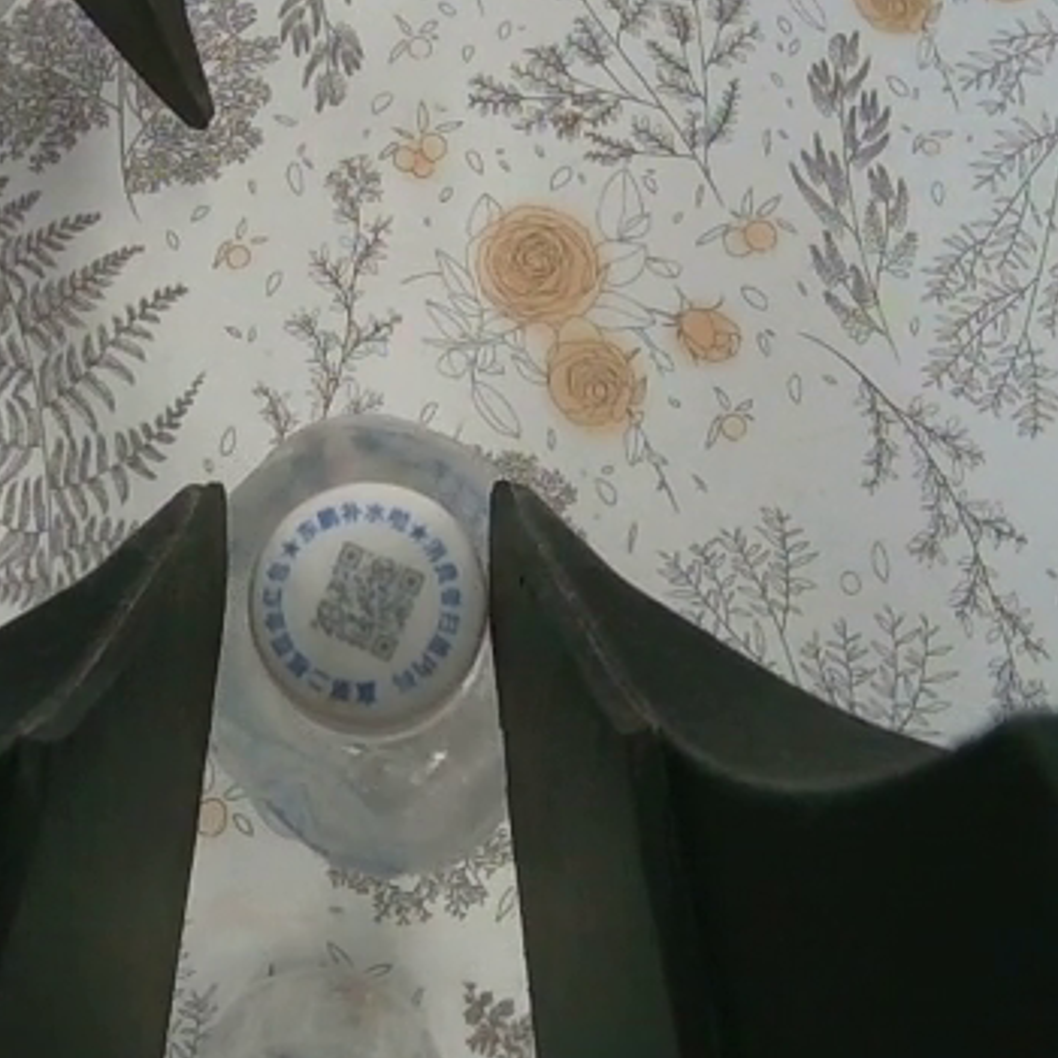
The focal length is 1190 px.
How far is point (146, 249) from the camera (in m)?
0.37
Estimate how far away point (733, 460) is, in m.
0.35
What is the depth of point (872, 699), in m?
0.33
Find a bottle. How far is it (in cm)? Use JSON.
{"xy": [355, 726], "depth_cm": 15.2}
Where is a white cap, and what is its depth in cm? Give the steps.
Pixel: (370, 587)
Edges: (368, 485), (368, 730)
Size in pixels = 730 - 485 = 245 px
True size ≈ 3.1 cm
Distance from the camera = focal length × true size / size in pixels = 1190 × 3.1 / 245 = 15.1 cm
